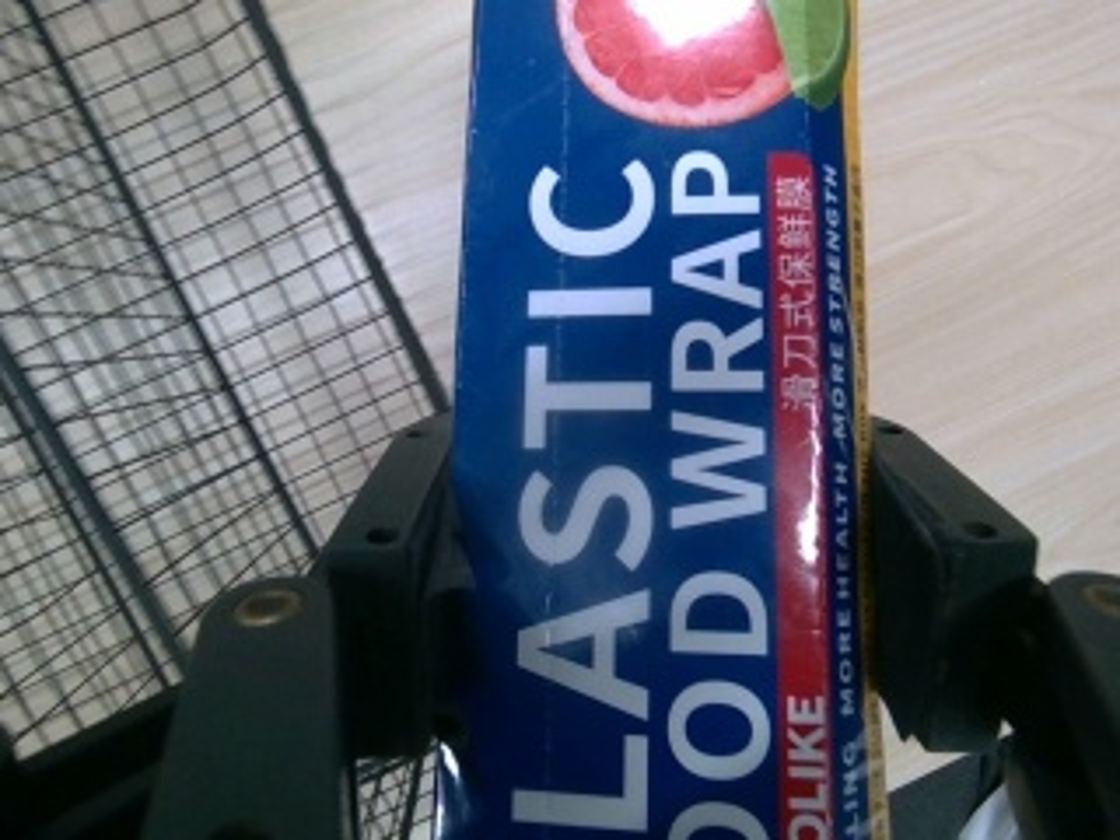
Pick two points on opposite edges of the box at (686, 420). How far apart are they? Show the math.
Physical size ≈ 4.4 cm
Opposite edges: (456, 420), (859, 420)
Size in pixels = 859 - 456 = 403 px
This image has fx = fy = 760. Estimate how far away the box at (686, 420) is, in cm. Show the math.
Depth = focal length × physical size / size in pixels = 760 × 4.4 / 403 = 8.3 cm
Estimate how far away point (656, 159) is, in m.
0.086
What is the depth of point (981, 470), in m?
0.329
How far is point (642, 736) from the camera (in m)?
0.077
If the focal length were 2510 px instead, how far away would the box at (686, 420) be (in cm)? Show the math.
Depth = focal length × physical size / size in pixels = 2510 × 4.4 / 403 = 27.4 cm
